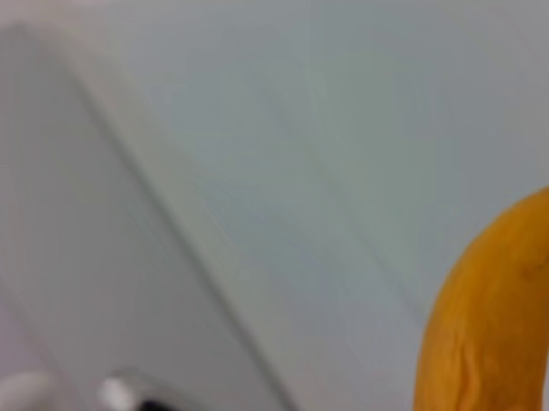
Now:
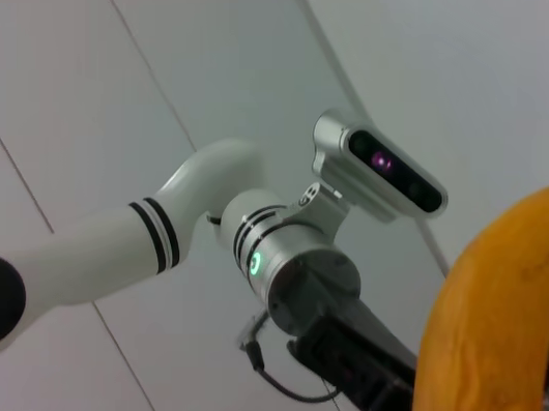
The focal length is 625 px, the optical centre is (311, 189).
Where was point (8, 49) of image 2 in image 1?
out of view
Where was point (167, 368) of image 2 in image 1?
out of view
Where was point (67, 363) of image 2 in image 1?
out of view
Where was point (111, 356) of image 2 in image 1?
out of view
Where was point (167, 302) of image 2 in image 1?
out of view
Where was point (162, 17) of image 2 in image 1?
out of view
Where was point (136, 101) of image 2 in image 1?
out of view
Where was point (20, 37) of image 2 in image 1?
out of view
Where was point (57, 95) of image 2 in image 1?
out of view
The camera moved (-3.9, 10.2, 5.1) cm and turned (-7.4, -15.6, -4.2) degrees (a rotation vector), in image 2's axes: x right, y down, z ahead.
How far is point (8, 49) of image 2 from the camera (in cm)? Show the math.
Match in image 1: out of view, so can't triangulate
Depth: about 135.7 cm
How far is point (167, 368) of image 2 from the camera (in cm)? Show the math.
Match in image 1: out of view, so can't triangulate
Depth: about 133.5 cm
